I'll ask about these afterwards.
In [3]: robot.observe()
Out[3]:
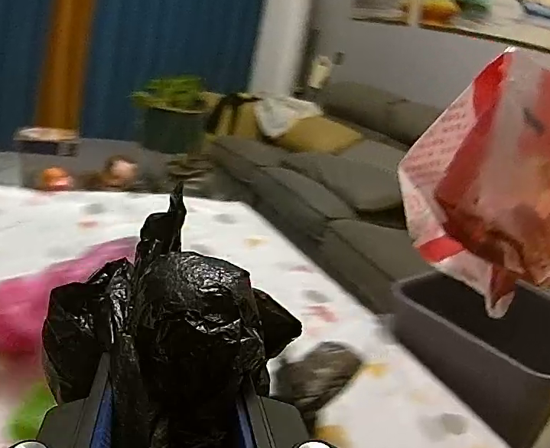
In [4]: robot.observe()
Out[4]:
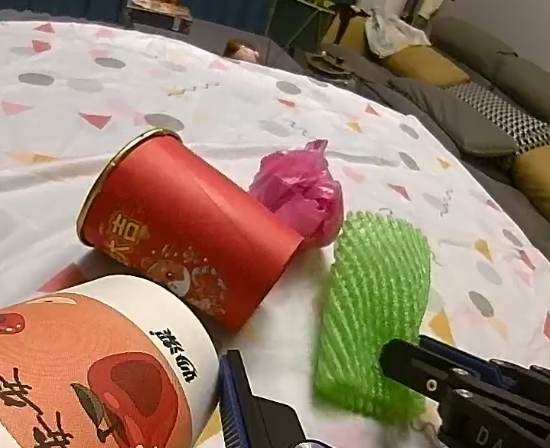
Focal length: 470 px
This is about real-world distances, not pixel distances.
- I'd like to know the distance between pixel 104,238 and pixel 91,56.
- Approximately 32.6 cm.
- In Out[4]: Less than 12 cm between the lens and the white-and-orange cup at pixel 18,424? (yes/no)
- yes
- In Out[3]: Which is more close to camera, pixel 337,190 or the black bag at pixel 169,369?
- The black bag at pixel 169,369, I think.
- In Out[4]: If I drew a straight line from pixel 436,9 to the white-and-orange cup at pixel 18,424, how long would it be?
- My estimate is 360.4 cm.
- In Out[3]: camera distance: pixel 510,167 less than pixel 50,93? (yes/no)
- yes
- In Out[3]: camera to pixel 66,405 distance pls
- About 8.6 cm.
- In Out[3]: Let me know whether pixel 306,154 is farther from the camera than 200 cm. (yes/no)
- yes
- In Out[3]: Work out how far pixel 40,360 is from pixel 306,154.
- They're about 214.6 cm apart.
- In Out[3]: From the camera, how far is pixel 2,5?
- I'd estimate 250.9 cm.
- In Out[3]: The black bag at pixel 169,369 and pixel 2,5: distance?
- About 334.9 cm, straight-line.
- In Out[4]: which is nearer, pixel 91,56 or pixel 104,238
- Pixel 104,238 is nearer the lens.
